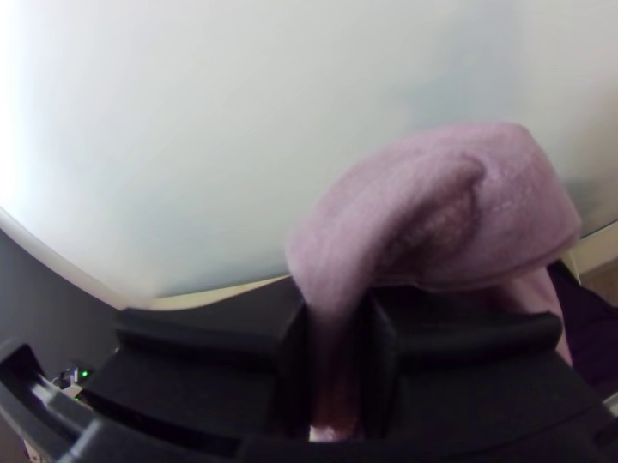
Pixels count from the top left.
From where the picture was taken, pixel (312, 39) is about 10 inches away.
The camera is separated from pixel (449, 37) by 9 inches.
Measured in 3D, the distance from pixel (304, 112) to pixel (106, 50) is 12 inches.
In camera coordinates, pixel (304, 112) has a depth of 13 inches.
